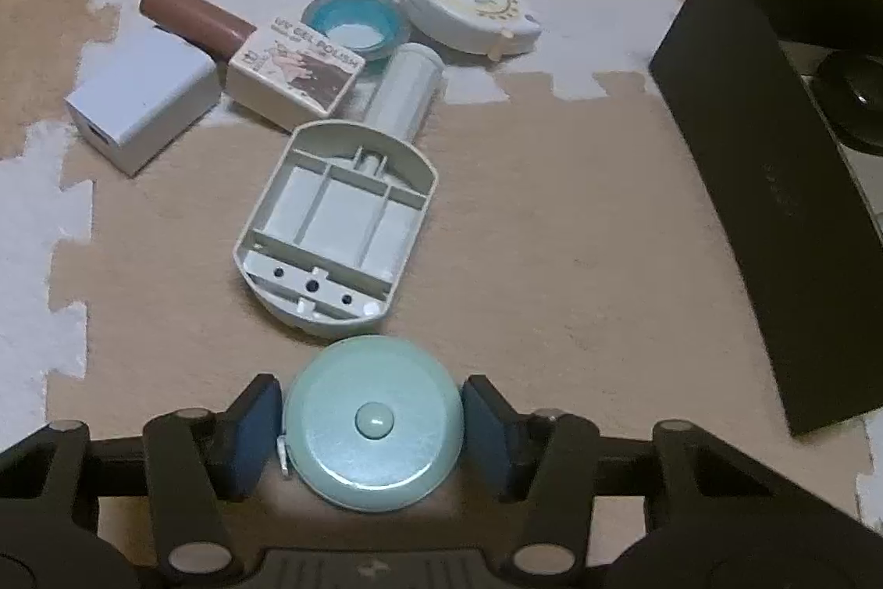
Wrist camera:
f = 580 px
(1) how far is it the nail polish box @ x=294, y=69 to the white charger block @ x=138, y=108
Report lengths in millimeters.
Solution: 55 millimeters
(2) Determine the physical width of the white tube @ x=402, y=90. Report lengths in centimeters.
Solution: 1.8 centimeters
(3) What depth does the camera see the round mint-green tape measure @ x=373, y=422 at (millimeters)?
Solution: 137 millimeters
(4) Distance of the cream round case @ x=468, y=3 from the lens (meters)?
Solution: 0.211 meters
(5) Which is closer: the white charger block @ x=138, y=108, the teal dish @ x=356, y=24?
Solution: The white charger block
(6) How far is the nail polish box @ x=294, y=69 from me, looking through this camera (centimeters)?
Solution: 19.1 centimeters
